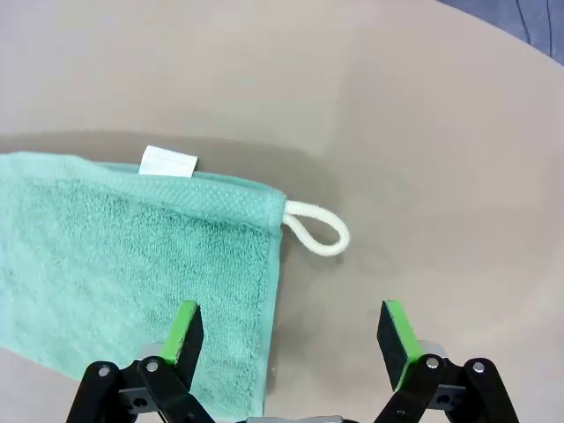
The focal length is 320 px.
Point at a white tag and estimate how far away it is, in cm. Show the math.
Pixel: (168, 161)
Edge pixels: (165, 175), (171, 151)
Apparent span = √((171 − 165)² + (175 − 151)²) = 25 px
True span ≈ 1.3 cm
Depth = focal length × true span / apparent span = 320 × 1.3 / 25 = 16.6 cm
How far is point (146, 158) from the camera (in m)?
0.163
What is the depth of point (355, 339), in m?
0.189
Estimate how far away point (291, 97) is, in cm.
15.4
